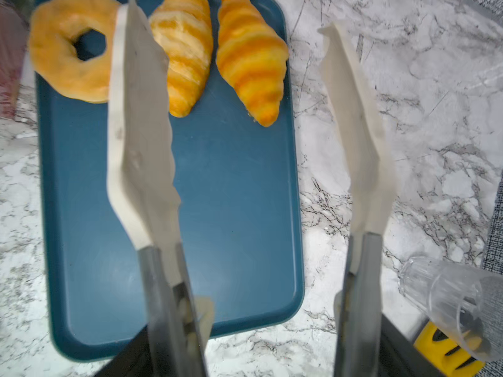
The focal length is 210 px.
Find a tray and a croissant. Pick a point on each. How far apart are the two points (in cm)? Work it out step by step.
Tray: at (235, 182), depth ~ 25.4 cm
Croissant: at (252, 58), depth ~ 21.8 cm
Gap across the image ~ 12.2 cm
Depth gap = 25.4 - 21.8 = 3.6 cm
Straight-line distance = sqrt(gap across the image**2 + depth gap**2) = sqrt(12.2**2 + 3.6**2) = 12.7 cm
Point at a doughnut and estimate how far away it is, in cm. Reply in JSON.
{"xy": [61, 19], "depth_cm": 20.7}
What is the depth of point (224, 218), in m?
0.251
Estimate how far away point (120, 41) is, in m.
0.072
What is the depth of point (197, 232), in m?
0.245
